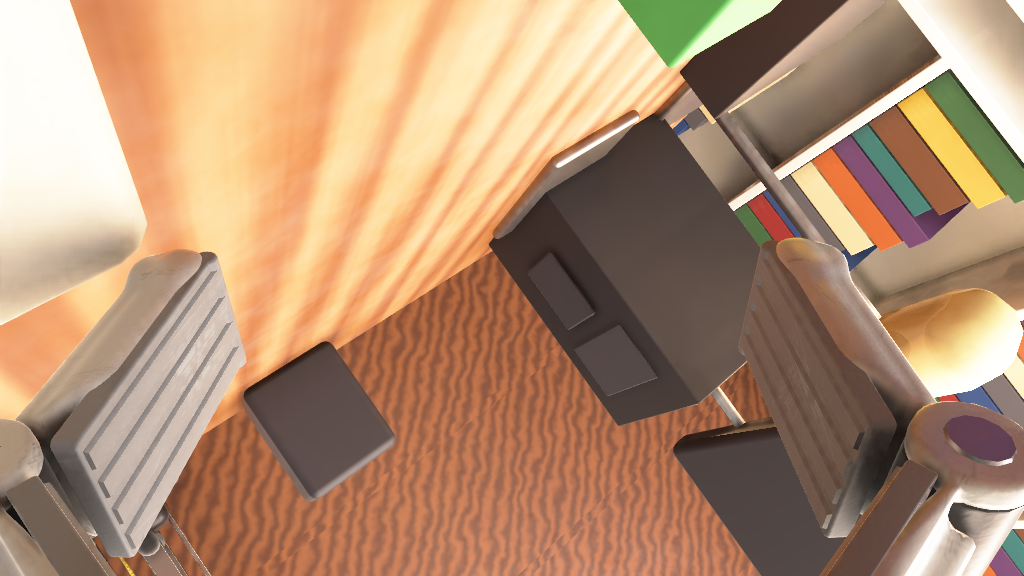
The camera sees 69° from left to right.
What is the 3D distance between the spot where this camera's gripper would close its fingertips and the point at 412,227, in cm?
37.3

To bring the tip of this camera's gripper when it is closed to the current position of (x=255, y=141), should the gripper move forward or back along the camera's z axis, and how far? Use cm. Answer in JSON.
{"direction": "forward", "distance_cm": 10.7}

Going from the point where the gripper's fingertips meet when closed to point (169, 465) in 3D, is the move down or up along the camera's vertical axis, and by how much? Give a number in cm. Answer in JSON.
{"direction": "down", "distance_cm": 2.5}

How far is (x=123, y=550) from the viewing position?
0.105m

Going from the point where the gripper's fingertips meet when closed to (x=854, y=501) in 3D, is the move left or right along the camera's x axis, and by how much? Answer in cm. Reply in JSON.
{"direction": "right", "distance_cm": 5.2}

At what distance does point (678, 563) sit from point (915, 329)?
60.42 inches

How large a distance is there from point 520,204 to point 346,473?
281mm

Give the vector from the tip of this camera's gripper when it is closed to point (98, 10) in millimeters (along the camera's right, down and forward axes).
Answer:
(-78, -57, 13)

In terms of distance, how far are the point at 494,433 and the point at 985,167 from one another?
124.1cm

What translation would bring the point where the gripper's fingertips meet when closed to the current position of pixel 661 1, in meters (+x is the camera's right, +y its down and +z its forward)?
(0.053, -0.094, 0.104)

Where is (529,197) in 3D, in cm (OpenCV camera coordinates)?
(1.5, -7.9, 64.7)

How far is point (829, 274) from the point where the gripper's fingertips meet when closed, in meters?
0.058

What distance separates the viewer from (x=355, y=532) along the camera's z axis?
5.830 ft

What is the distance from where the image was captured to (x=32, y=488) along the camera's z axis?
0.087 metres

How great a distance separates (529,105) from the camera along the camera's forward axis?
41.6 centimetres

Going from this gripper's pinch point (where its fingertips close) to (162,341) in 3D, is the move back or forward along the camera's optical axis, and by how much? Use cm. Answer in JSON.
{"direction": "back", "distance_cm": 2.6}

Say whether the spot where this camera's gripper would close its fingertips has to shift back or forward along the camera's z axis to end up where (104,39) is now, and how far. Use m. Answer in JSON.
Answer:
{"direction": "forward", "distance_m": 0.021}

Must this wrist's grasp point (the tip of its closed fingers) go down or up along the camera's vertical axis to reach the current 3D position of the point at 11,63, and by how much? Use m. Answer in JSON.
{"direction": "up", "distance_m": 0.023}

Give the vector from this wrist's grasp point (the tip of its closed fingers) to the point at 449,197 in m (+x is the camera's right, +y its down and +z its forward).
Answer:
(-0.037, -0.061, 0.356)

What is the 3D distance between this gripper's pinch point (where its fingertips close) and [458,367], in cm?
185.7
